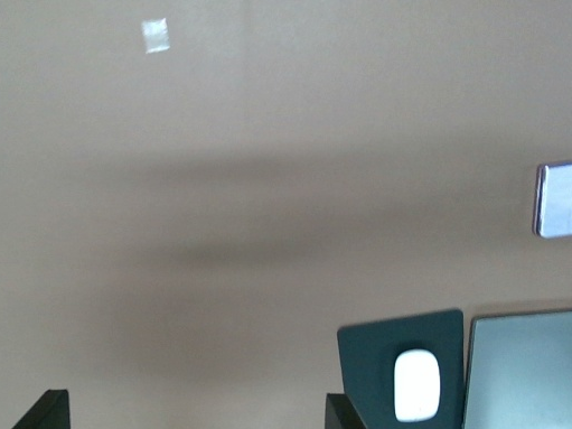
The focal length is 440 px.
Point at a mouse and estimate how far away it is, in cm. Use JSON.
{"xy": [418, 381], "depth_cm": 57.4}
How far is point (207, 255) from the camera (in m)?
0.535
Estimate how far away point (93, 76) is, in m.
0.468
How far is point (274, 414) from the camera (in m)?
0.616
